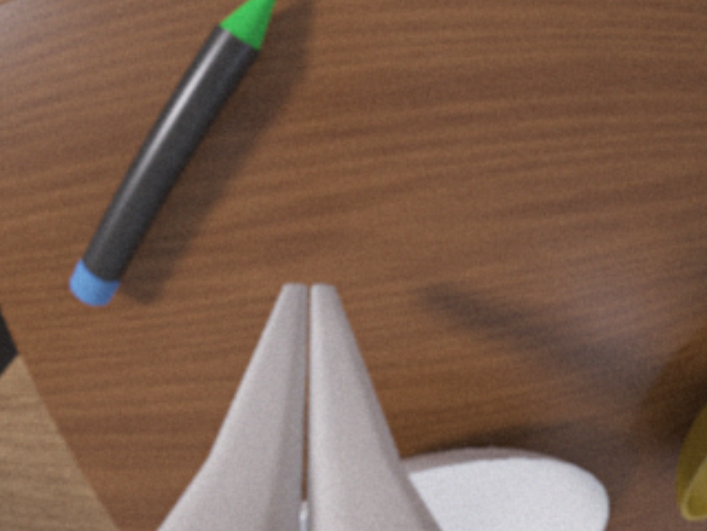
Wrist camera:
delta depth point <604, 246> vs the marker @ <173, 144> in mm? About 48 millimetres further away.
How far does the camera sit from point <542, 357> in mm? Maybe 195 millimetres.
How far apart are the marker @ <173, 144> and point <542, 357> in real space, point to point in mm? Looks like 168 millimetres.
